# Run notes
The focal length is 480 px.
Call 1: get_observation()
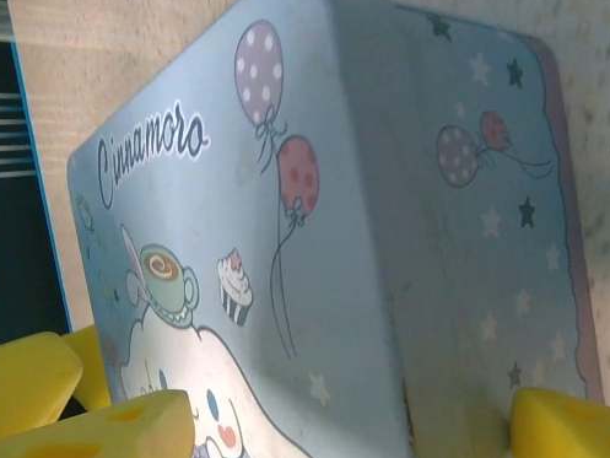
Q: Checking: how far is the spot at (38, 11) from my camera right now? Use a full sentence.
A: Measured from the camera, the spot at (38, 11) is 52.3 centimetres away.
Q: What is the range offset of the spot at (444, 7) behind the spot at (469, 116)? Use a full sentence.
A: The depth offset of the spot at (444, 7) relative to the spot at (469, 116) is 4.9 centimetres.
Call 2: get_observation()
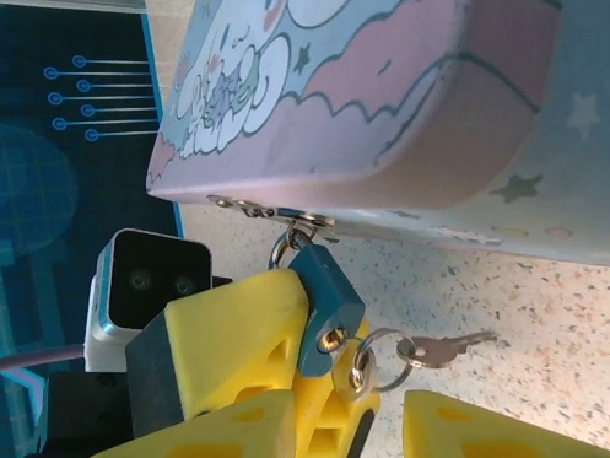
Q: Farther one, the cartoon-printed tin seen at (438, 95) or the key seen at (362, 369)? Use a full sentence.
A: Of the cartoon-printed tin seen at (438, 95) and the key seen at (362, 369), the one with the larger depth is the key.
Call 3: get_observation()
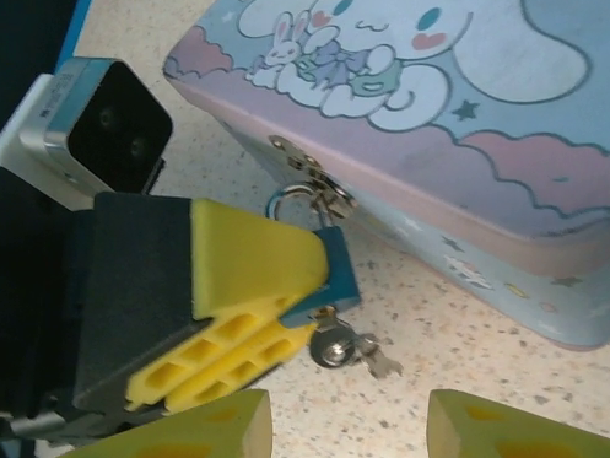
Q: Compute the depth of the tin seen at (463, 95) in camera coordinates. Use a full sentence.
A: The tin seen at (463, 95) is at a depth of 10.5 centimetres.
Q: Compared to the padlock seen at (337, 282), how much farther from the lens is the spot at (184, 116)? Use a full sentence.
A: The distance from the camera to the spot at (184, 116) exceeds that to the padlock seen at (337, 282) by 25.7 centimetres.
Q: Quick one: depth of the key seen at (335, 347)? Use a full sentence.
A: The estimated depth of the key seen at (335, 347) from the camera is 13.1 centimetres.
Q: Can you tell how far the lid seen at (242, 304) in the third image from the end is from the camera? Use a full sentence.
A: The z-distance from the camera to the lid seen at (242, 304) in the third image from the end is 9.9 centimetres.
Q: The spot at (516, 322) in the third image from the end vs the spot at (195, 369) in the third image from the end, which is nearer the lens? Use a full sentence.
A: The spot at (516, 322) in the third image from the end and the spot at (195, 369) in the third image from the end differ in depth, and the closer of them is the spot at (516, 322) in the third image from the end.
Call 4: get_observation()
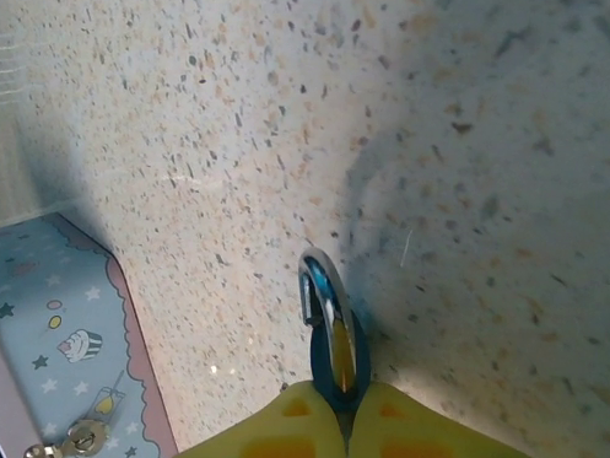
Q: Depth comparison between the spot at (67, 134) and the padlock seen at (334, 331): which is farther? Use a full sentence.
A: In this photo, of the spot at (67, 134) and the padlock seen at (334, 331), the more distant one is the spot at (67, 134).
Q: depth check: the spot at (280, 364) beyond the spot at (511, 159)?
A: yes
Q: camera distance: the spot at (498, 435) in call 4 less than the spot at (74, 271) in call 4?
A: yes
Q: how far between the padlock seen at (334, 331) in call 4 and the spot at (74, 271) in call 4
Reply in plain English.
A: Straight-line distance, the padlock seen at (334, 331) in call 4 to the spot at (74, 271) in call 4: 19.2 centimetres.
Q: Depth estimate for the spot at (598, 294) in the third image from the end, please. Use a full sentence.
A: The image puts the spot at (598, 294) in the third image from the end at a depth of 14.9 centimetres.
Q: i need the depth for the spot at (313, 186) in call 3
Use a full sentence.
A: The depth at the spot at (313, 186) in call 3 is 15.6 centimetres.
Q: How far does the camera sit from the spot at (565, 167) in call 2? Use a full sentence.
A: The distance between the camera and the spot at (565, 167) in call 2 comes out to 6.4 centimetres.
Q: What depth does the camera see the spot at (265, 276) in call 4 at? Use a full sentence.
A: The spot at (265, 276) in call 4 sits 13.3 centimetres from the camera.
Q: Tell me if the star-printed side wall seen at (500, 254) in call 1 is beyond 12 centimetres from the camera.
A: no
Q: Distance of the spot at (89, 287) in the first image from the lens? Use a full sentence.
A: The spot at (89, 287) in the first image sits 19.9 centimetres from the camera.
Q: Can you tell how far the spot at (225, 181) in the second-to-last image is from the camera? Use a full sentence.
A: By my estimate, the spot at (225, 181) in the second-to-last image is 33.6 centimetres from the camera.
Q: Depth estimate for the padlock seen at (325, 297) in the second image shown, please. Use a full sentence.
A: Measured from the camera, the padlock seen at (325, 297) in the second image shown is 11.5 centimetres away.
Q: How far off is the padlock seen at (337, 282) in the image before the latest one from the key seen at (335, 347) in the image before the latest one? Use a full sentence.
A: The estimated distance from the padlock seen at (337, 282) in the image before the latest one to the key seen at (335, 347) in the image before the latest one is 1.8 centimetres.
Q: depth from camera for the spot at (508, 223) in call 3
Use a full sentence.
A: The distance between the camera and the spot at (508, 223) in call 3 comes out to 8.7 centimetres.
